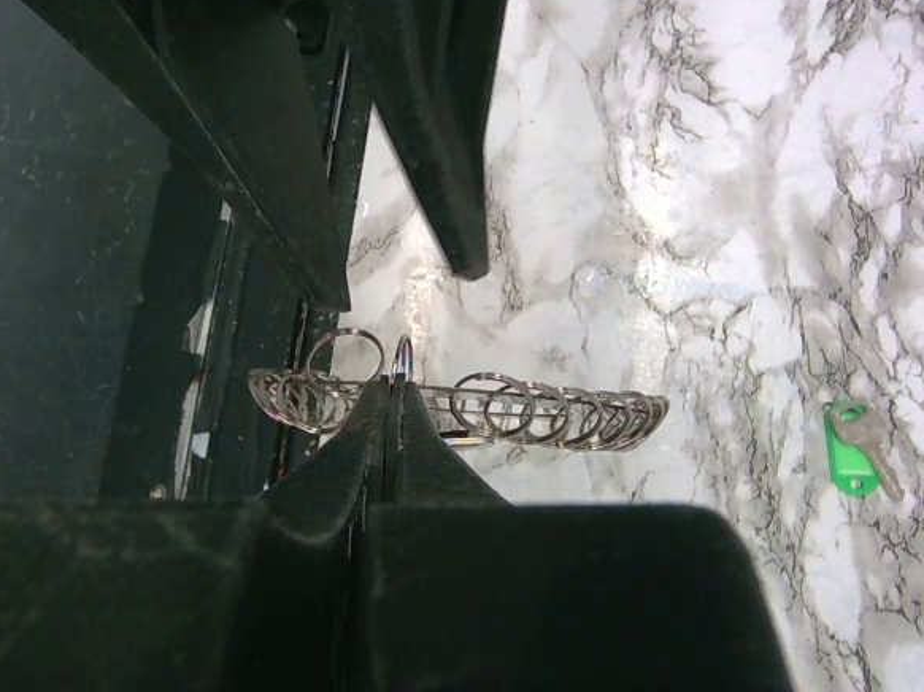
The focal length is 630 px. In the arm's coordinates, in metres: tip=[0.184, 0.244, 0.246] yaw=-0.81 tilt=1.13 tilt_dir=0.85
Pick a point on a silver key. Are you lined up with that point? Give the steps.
Silver key: pixel (866, 430)
Where the gripper would land if lowered straight down: (488, 440)
Offset right in the picture ≈ 0.199 m
Offset up in the picture ≈ -0.001 m
Picture right, in the arm's axes = (cos(yaw), sin(yaw)) = (cos(-0.81), sin(-0.81)) = (0.689, -0.724)
Picture up, in the arm's axes = (-sin(yaw), cos(yaw)) = (0.724, 0.689)
Move = offset right × picture right + offset up × picture up = 0.199 × (0.689, -0.724) + (-0.001) × (0.724, 0.689) = (0.136, -0.145) m
New position = tip + move = (0.184, 0.244) + (0.136, -0.145) = (0.320, 0.099) m
Length of the move = √(0.136² + (-0.145)²) = 0.199 m
Lined up (within 0.02 m)? 0.199 ≥ 0.02, so no
